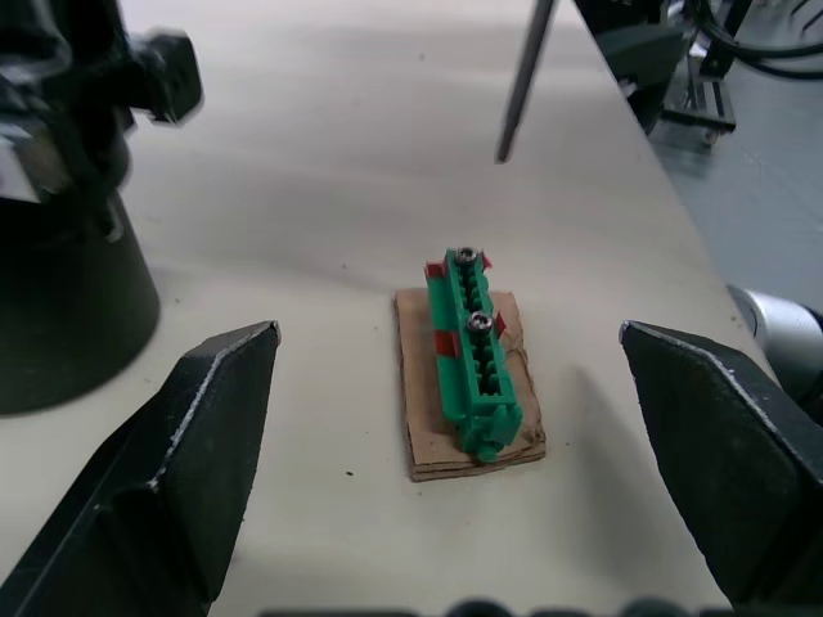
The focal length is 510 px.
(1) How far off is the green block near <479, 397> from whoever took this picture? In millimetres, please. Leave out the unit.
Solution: 92
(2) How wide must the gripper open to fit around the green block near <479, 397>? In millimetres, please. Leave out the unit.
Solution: 13
